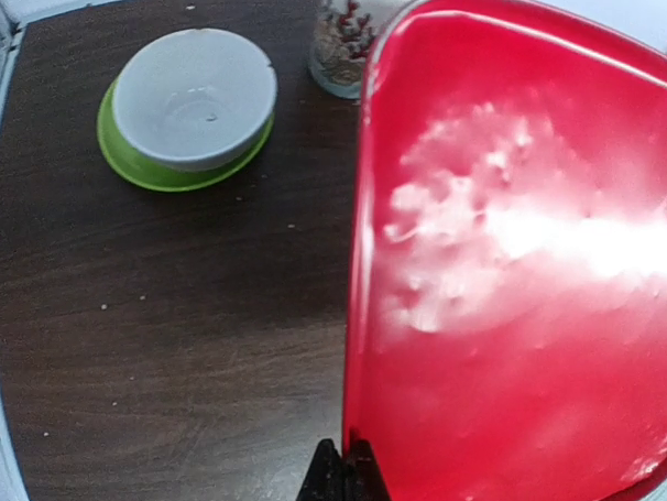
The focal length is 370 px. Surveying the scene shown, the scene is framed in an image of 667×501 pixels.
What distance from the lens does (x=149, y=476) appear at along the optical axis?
226 millimetres

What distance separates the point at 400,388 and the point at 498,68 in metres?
0.103

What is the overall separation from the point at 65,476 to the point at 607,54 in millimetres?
420

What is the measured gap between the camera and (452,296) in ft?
0.333

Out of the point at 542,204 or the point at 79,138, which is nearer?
the point at 542,204

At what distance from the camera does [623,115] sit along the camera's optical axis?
10.4 cm

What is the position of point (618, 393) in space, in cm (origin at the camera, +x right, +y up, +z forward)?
(11.7, -5.8, 11.3)

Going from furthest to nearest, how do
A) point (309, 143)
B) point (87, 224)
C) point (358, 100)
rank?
point (358, 100), point (309, 143), point (87, 224)

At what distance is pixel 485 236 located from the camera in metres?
0.103

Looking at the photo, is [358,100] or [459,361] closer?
[459,361]

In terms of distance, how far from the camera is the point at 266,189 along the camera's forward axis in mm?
297

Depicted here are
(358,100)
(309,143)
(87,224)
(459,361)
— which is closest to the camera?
(459,361)

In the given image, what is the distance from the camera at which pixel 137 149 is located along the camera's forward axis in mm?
214

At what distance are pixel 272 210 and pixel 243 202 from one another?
0.024 m

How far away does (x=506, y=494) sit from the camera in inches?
4.40

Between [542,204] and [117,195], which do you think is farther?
[117,195]

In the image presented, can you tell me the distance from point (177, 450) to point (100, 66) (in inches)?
13.86

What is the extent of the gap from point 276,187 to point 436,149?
0.700ft

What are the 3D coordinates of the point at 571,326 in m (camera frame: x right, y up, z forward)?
(0.082, -0.025, 0.107)

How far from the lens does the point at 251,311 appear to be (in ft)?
0.899

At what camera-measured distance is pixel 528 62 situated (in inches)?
3.98

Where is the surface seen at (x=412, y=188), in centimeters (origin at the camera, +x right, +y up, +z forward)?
(2.2, 1.7, 10.1)

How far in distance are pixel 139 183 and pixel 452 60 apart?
0.242 meters
